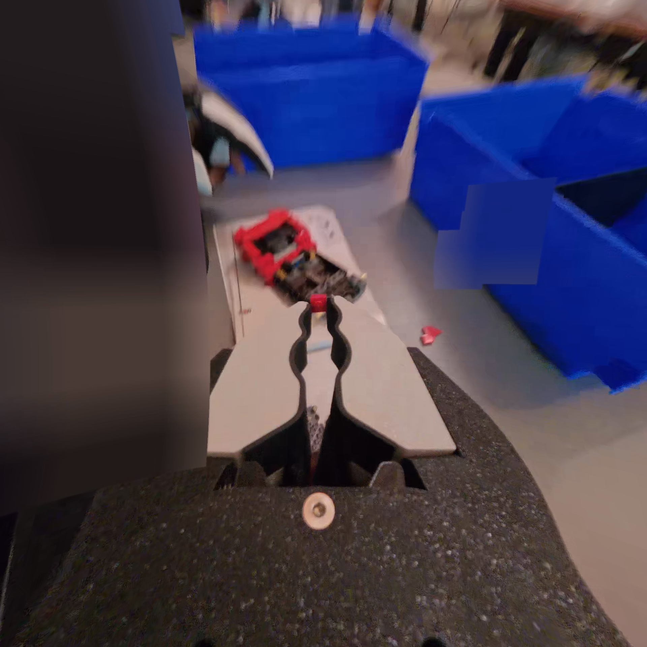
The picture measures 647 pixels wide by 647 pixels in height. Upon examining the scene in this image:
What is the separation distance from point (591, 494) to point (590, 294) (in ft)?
0.429

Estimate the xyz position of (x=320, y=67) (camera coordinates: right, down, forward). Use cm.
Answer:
(-0.5, -41.9, 44.4)

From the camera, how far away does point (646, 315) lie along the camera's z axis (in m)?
0.147

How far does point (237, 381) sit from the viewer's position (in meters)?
0.082

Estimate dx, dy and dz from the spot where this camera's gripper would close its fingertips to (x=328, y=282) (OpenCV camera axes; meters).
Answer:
(0.006, -0.028, 0.106)

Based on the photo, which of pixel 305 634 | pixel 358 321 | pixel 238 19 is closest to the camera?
pixel 305 634

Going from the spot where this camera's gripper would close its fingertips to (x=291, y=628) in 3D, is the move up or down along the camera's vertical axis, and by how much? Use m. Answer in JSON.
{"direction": "down", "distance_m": 0.052}

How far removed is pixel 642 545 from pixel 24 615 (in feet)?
1.106

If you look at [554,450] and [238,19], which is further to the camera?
[238,19]

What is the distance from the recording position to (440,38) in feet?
10.875

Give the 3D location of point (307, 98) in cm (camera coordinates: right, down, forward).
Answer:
(-1.9, -25.9, 31.2)

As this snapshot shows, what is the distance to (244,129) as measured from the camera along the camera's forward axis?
0.825ft

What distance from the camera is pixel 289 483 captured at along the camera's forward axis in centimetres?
17.6

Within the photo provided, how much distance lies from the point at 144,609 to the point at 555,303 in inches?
10.19

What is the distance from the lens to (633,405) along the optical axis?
0.684ft

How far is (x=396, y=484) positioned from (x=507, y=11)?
2435mm

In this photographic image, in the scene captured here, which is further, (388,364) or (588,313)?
(588,313)

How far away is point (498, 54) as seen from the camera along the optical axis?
1812mm

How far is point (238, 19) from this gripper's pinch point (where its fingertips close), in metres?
0.849

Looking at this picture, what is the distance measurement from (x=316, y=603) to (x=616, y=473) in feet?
0.832

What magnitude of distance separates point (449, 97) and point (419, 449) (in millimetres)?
350

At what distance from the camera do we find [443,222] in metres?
0.294

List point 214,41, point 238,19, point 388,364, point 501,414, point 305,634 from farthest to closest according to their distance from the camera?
point 238,19, point 214,41, point 501,414, point 388,364, point 305,634

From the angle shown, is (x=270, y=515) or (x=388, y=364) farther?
(x=388, y=364)

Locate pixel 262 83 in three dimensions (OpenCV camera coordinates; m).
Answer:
(-0.066, -0.259, 0.292)

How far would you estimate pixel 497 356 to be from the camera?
22.9cm

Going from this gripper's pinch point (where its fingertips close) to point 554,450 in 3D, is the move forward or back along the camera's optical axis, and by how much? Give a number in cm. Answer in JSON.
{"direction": "forward", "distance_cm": 4.7}
